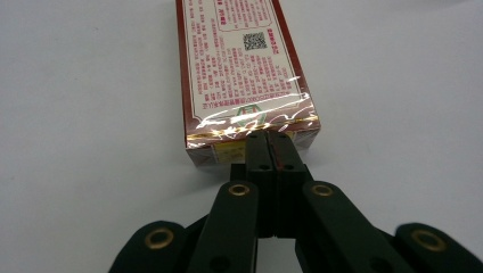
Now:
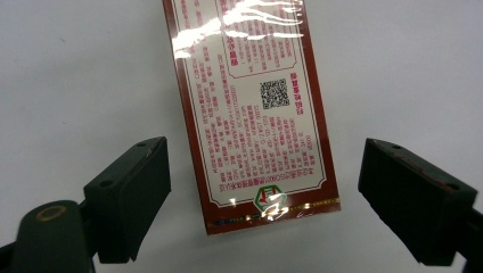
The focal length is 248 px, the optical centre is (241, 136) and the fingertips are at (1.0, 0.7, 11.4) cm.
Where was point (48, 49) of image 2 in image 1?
[84, 33]
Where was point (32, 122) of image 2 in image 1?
[50, 78]
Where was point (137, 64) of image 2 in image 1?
[148, 45]
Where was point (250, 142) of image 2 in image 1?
[233, 71]
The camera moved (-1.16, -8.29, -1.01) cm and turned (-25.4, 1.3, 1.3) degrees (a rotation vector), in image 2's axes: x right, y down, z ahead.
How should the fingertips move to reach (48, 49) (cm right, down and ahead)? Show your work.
In image 1: (84, 33)
Lens distortion: small
With the camera's turn undone = (84, 33) rotated by (25.4, -1.3, -1.3) degrees = (9, -137)
Shift in y = -137 - 49 = -186 px
Pixels from centre = -137 - 136 = -273 px
Depth = (focal length * move down - pixels from centre * move ahead) / shift = (248 * (-8.29) - (-273) * (-1.01)) / (-186) = (-2055.92 - 275.73) / (-186) = -2331.65 / (-186) = 12.5 cm
Right of the camera = (x - centre x) * depth / focal length = (48 - 241) * 12.5 / 248 = -9.7 cm
Down from the camera = (y - centre y) * depth / focal length = (49 - 136) * 12.5 / 248 = -4.4 cm
From the fingertips = (right, down, depth) - fingertips = (-9.7, -4.4, 12.5) - (1.0, 0.7, 11.4) = (-10.7, -5.1, 1.1) cm
Between the fingers? no
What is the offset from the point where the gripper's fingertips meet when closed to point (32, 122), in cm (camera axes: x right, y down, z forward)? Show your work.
In image 1: (50, 78)
Lens distortion: small
With the camera's turn undone = (50, 78) rotated by (25.4, -1.3, -1.3) degrees = (-10, -58)
Shift in y = -58 - 122 = -180 px
Pixels from centre = -58 - 136 = -194 px
Depth = (focal length * move down - pixels from centre * move ahead) / shift = (248 * (-8.29) - (-194) * (-1.01)) / (-180) = (-2055.92 - 195.94) / (-180) = -2251.86 / (-180) = 12.5 cm
Right of the camera ~ -10.7 cm
Down from the camera ~ -0.7 cm
From the fingertips = (right, down, depth) - fingertips = (-10.7, -0.7, 12.5) - (1.0, 0.7, 11.4) = (-11.7, -1.4, 1.1) cm
Between the fingers? no
